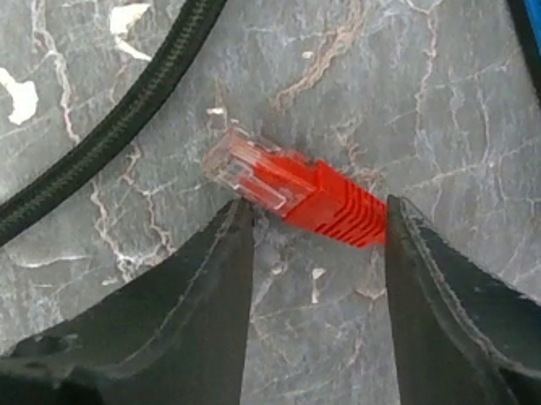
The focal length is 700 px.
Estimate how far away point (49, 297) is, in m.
0.143
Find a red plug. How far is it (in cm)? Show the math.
Location: (295, 185)
Endpoints: (285, 219), (311, 161)
Apparent size = √((311 − 285)² + (219 − 161)²) = 64 px
Real size ≈ 1.4 cm
Depth = focal length × real size ÷ apparent size = 700 × 1.4 ÷ 64 = 15.3 cm
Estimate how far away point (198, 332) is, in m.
0.085
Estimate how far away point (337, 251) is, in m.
0.165
